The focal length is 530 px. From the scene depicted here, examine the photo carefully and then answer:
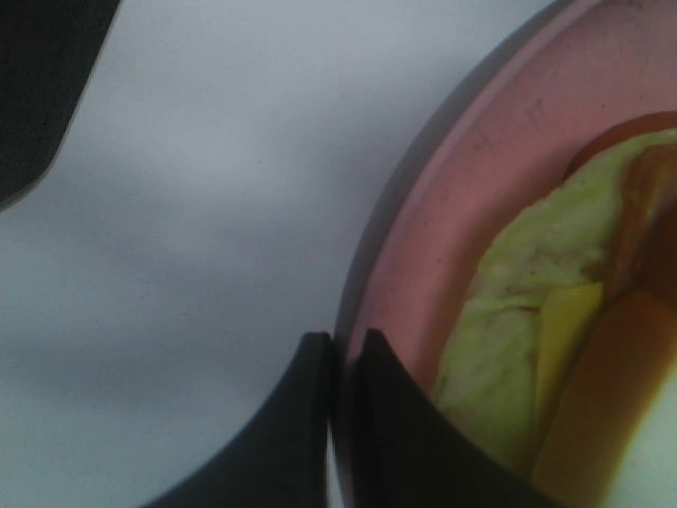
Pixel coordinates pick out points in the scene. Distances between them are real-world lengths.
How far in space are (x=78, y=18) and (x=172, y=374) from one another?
6.09 inches

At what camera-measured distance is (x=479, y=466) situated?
6.8 cm

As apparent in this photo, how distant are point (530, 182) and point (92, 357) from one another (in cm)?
19.8

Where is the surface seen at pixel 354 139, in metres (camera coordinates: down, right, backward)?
(-0.043, 0.008, -0.241)

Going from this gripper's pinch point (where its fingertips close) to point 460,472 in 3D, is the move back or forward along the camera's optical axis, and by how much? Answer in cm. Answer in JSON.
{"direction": "back", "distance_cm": 5.4}

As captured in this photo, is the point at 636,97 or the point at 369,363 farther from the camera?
the point at 636,97

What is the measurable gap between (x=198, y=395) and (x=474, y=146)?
0.643 ft

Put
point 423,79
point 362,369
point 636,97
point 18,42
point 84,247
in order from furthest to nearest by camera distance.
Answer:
point 423,79 → point 84,247 → point 18,42 → point 636,97 → point 362,369

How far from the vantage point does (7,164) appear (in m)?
0.198

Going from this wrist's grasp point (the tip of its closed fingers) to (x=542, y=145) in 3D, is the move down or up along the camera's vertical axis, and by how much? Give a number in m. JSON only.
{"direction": "up", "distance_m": 0.051}

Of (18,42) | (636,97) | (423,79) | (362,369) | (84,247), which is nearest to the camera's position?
(362,369)

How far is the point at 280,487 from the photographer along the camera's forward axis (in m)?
0.063

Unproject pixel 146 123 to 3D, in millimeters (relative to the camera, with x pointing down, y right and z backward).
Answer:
(-44, -76, -210)

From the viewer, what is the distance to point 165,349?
24.3 cm

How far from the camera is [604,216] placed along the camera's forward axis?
119 mm

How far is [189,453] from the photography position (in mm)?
265

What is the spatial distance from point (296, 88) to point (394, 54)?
0.155 feet

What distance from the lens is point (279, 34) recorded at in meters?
0.216

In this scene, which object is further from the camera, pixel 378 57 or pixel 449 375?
pixel 378 57

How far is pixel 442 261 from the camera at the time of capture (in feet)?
0.405

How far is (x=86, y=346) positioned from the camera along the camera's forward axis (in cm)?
23.0

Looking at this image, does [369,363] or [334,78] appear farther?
[334,78]

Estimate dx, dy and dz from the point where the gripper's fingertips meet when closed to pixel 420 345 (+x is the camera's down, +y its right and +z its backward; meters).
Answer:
(-0.004, 0.020, -0.007)

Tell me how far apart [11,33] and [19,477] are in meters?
0.188

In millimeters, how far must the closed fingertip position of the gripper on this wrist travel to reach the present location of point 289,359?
153

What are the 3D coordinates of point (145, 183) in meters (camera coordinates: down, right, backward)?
(-0.020, -0.079, -0.217)

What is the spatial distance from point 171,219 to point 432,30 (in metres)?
0.142
